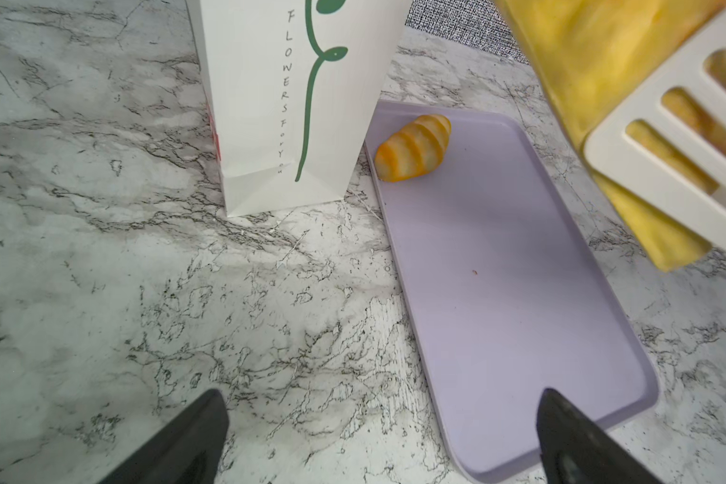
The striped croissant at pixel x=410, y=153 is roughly 0.054 m across.
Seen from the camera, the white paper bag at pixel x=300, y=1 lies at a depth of 0.161 m.
